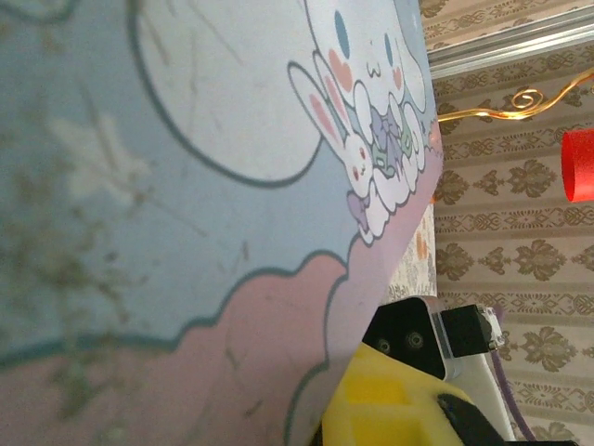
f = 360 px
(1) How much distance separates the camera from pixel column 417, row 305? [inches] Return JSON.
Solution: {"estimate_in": 7.1}
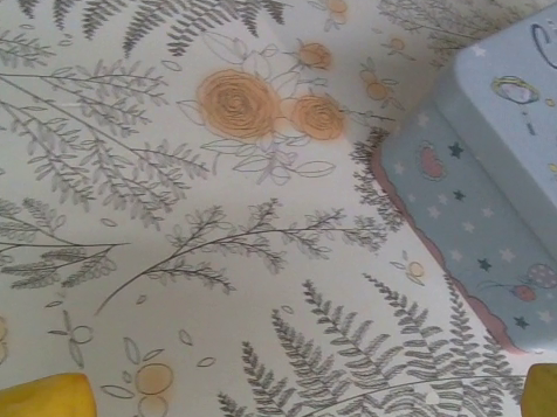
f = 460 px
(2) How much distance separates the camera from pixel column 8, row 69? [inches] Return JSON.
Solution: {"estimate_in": 7.8}
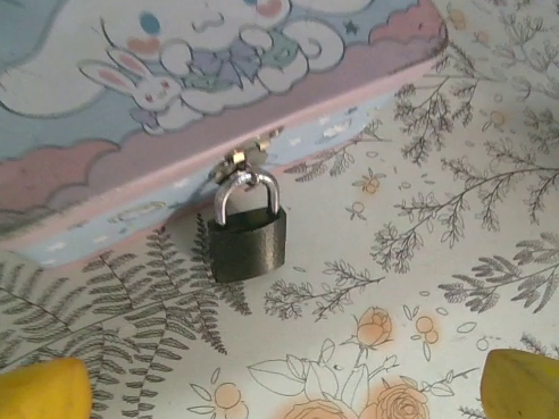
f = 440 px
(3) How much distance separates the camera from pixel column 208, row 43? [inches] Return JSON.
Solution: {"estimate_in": 5.5}
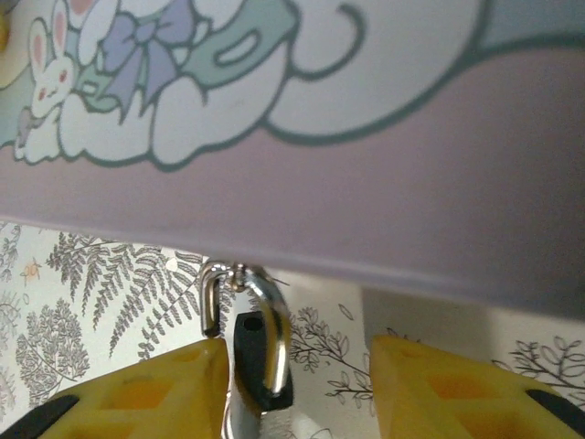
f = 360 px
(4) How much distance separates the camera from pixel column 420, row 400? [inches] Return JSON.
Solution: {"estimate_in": 2.4}
